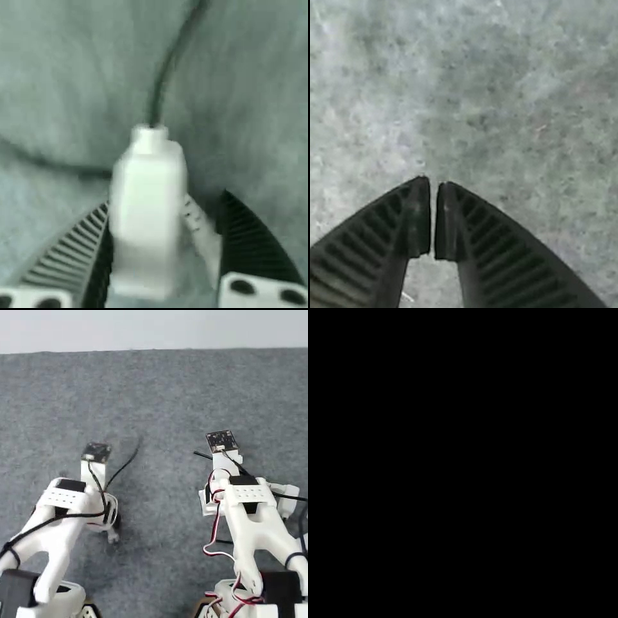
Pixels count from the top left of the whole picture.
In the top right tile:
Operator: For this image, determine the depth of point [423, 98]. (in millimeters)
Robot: 127 millimeters
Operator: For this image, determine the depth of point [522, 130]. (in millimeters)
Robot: 130 millimeters
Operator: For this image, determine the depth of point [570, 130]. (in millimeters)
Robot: 131 millimeters
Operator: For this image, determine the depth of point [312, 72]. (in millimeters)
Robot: 125 millimeters
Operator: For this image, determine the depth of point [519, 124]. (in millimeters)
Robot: 130 millimeters
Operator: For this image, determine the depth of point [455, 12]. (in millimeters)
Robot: 121 millimeters
